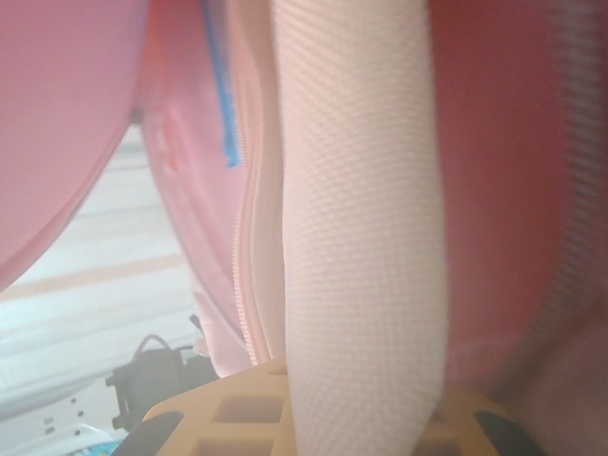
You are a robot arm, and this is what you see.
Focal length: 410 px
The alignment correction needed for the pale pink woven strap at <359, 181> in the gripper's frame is 0 cm right and 5 cm up.
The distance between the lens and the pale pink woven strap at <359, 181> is 5 cm.
